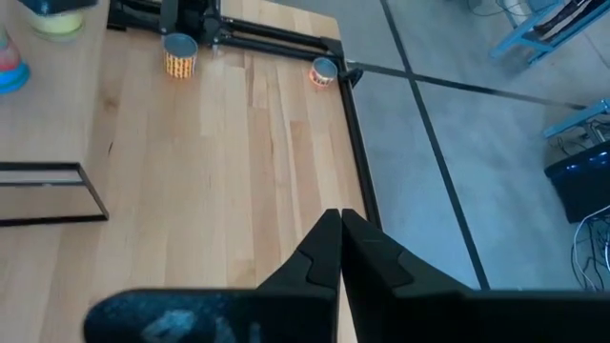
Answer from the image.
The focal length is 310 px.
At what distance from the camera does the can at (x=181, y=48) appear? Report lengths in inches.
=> From the lens, the can at (x=181, y=48) is about 23.7 inches away.
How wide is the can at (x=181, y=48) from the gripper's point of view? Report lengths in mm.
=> From the image, the width of the can at (x=181, y=48) is estimated at 60 millimeters.
